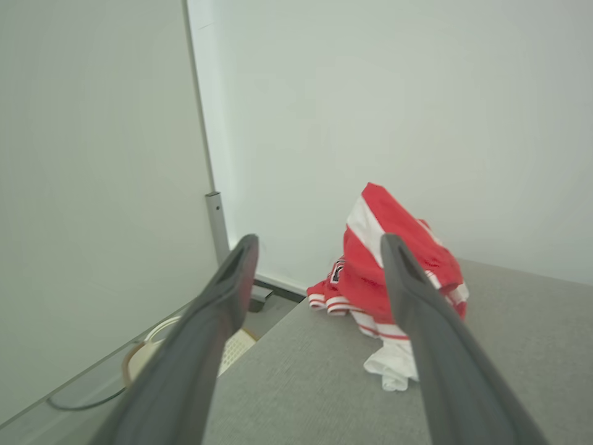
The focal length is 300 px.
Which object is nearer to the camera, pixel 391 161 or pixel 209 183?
pixel 391 161

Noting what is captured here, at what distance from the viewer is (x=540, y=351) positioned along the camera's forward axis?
27.7cm

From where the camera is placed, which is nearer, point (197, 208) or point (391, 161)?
point (391, 161)

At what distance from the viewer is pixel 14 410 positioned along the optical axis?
54.3cm

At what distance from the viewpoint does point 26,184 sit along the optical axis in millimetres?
549

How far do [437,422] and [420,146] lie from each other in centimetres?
65.5

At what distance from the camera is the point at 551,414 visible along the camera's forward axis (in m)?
0.22

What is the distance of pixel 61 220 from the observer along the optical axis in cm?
60.1

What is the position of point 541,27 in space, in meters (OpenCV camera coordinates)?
(0.416, -0.334, 0.474)

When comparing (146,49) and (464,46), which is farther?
(146,49)

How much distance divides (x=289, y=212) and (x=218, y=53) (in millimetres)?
506

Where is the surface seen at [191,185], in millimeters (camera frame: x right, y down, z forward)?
(-289, -101, 855)

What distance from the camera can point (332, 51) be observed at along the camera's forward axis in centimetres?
70.1

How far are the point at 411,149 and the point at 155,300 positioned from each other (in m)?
0.73

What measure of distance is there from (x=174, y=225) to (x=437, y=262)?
2.337 feet

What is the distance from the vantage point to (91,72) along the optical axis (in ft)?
2.02

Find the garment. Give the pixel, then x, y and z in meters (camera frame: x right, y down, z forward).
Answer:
[366, 277], at (0.073, 0.057, 0.304)

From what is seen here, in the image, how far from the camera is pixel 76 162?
24.22 inches
